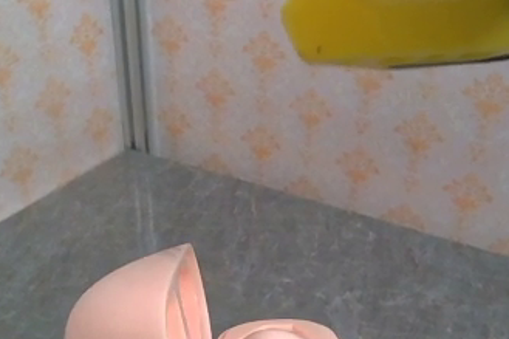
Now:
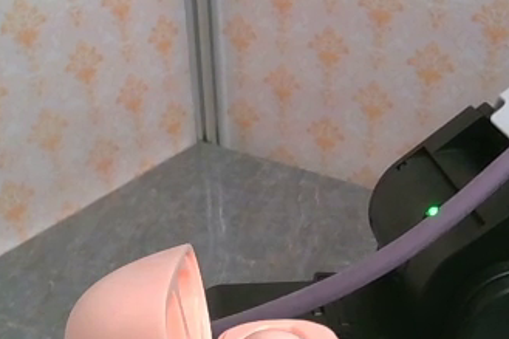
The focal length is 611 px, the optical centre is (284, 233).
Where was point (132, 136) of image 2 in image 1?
[53, 144]
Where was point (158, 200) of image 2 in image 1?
[83, 213]
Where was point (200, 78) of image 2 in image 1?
[127, 81]
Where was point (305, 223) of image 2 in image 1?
[242, 238]
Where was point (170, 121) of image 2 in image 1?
[96, 127]
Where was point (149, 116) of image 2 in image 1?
[72, 122]
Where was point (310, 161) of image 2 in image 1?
[245, 170]
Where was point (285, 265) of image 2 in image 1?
[222, 284]
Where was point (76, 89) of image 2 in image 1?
out of view
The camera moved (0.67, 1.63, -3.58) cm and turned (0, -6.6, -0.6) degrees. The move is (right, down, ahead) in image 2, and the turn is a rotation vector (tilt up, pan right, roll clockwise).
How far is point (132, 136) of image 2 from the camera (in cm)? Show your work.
Same point in image 1: (53, 144)
Lens distortion: small
Corrected for the turn = (53, 144) rotated by (0, 6.6, 0.6) degrees = (131, 145)
Disparity in y = 145 - 136 = 9 px, too small to triangulate
Estimated depth ≈ 84.2 cm
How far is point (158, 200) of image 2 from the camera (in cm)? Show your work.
Same point in image 1: (83, 213)
Lens distortion: small
Corrected for the turn = (83, 213) rotated by (0, 6.6, 0.6) degrees = (159, 212)
Disparity in y = 212 - 200 = 12 px
Pixels from centre = 212 - 233 = -21 px
Depth = (focal length · move down - pixels from centre · move ahead) / disparity = (611 · 1.63 - (-21) · (-3.58)) / 12 = (995.93 - 75.18) / 12 = 920.75 / 12 = 76.7 cm
